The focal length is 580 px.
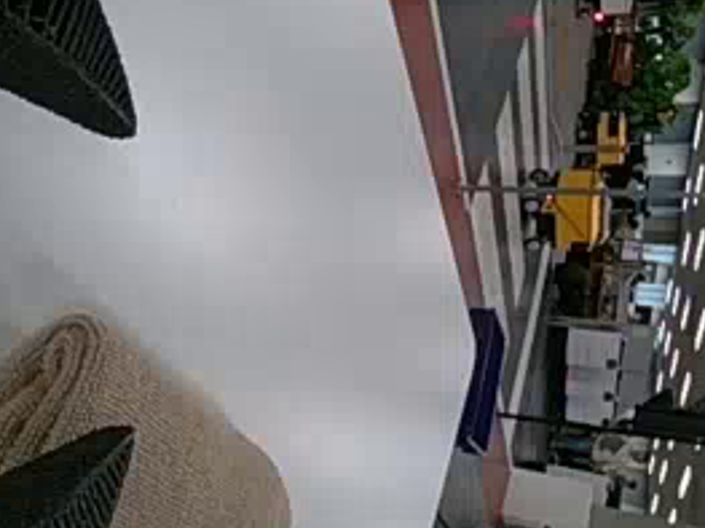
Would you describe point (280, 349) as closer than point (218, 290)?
No

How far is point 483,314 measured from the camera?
2.303 metres

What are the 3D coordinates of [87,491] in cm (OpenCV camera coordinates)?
(-7.0, 6.0, 15.1)

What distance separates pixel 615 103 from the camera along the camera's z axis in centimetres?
799.9

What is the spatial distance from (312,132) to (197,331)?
0.161 m

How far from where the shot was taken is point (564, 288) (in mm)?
7996

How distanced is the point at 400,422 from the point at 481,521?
5136mm

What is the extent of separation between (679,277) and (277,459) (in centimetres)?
865.5

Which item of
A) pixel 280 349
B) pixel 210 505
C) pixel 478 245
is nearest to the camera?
pixel 210 505

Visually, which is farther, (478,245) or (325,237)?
(478,245)

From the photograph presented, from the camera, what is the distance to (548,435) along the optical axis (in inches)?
285.12

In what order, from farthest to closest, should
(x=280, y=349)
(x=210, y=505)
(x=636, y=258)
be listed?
(x=636, y=258)
(x=280, y=349)
(x=210, y=505)

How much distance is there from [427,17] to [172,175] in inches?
119.27

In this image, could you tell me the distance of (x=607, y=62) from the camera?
8.027 metres

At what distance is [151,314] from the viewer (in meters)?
0.266

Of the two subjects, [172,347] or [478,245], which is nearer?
[172,347]

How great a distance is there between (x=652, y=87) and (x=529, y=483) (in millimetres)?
5573

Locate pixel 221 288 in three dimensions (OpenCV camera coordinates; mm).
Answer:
(-70, 13, 310)

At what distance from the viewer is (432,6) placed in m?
3.060

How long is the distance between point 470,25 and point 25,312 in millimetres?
3831

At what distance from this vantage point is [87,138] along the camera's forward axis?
0.230 m

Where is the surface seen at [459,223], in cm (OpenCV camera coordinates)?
(69.2, -25.8, 374.7)

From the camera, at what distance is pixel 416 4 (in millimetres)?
2873
